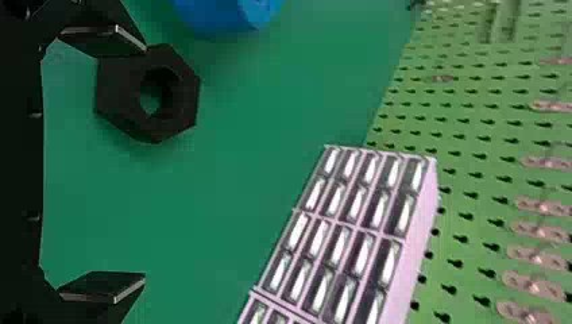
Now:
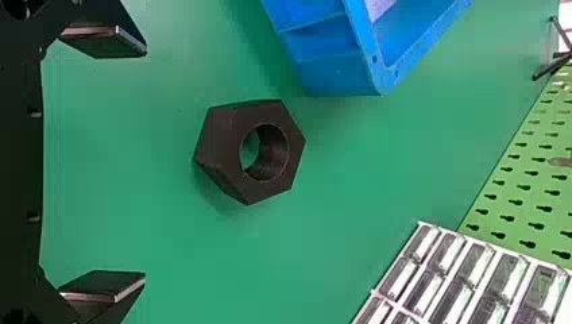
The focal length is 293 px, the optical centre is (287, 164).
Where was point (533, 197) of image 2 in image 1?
[412, 111]
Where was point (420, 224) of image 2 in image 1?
[326, 147]
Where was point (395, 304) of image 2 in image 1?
[313, 214]
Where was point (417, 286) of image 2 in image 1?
[327, 196]
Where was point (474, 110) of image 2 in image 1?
[359, 41]
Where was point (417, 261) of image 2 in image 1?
[326, 176]
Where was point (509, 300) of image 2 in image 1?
[391, 188]
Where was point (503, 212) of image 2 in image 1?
[392, 127]
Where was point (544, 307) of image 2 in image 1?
[412, 185]
